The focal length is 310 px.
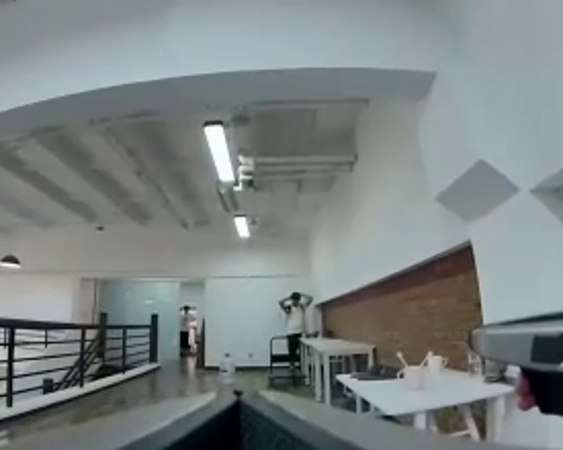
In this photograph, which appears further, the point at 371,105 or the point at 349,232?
the point at 349,232

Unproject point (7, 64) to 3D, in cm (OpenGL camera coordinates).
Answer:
(-167.0, 104.9, -137.4)

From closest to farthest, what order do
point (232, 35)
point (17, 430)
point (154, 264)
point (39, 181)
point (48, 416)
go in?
point (232, 35), point (17, 430), point (48, 416), point (39, 181), point (154, 264)

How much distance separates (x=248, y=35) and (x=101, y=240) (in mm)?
5948

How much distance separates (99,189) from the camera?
4.917 meters

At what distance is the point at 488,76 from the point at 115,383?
18.707ft

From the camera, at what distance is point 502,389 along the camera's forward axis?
999 mm

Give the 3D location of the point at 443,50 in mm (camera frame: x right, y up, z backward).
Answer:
(831, 882, -1398)

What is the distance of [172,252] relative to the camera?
6074 millimetres

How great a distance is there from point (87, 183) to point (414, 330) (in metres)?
5.242

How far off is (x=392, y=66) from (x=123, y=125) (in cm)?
337.4

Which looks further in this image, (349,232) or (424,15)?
(349,232)

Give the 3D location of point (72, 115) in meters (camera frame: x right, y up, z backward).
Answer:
(-1.119, 0.619, -1.415)

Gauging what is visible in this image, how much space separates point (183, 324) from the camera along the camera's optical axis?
19.291 feet

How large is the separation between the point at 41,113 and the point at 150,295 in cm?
520.1

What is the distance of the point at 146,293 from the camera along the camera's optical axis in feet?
19.308

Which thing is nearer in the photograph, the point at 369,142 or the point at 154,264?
the point at 369,142

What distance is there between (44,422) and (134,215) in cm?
445.9

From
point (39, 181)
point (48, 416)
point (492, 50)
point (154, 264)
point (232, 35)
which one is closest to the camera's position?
point (492, 50)

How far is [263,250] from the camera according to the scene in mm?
6303

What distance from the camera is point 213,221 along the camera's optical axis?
637.6cm

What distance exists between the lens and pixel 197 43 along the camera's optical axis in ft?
4.524

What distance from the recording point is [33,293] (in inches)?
203.85
